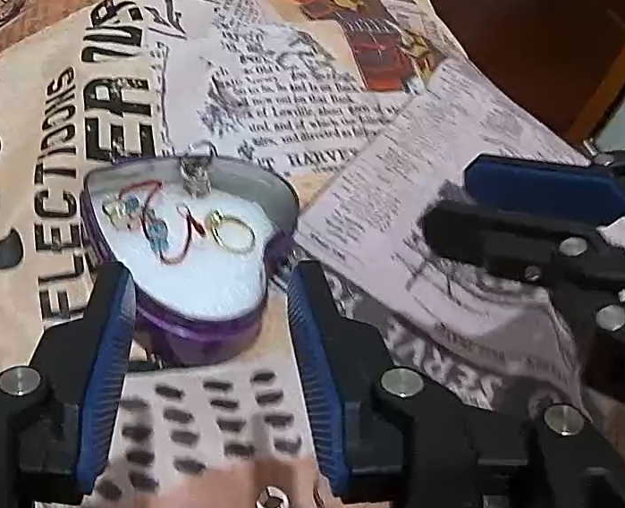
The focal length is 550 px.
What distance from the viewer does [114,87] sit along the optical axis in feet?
0.989

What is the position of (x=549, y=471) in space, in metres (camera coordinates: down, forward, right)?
(0.030, 0.064, 0.032)

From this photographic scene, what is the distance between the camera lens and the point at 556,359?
250mm

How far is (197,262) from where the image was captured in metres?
0.236

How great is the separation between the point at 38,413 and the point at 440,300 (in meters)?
0.235

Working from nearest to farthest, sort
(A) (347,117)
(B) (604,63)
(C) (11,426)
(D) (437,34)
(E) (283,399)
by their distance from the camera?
1. (C) (11,426)
2. (E) (283,399)
3. (A) (347,117)
4. (D) (437,34)
5. (B) (604,63)

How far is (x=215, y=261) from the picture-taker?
9.37 inches

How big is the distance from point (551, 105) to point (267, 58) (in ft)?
4.941

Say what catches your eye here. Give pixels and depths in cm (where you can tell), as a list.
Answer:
- heart-shaped tin (204, 280): 22.7 cm
- gold ring (232, 232)

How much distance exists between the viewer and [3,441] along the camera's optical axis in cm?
6.5

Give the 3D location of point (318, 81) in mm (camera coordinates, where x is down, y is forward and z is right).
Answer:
(-118, 368, 6)

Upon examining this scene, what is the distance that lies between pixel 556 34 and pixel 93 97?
2097 mm

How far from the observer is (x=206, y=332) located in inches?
8.22

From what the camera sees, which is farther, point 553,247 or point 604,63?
point 604,63

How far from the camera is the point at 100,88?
298 mm

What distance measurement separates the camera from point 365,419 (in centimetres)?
7.8

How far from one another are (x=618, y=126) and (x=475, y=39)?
0.669 m

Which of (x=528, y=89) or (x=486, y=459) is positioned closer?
(x=486, y=459)
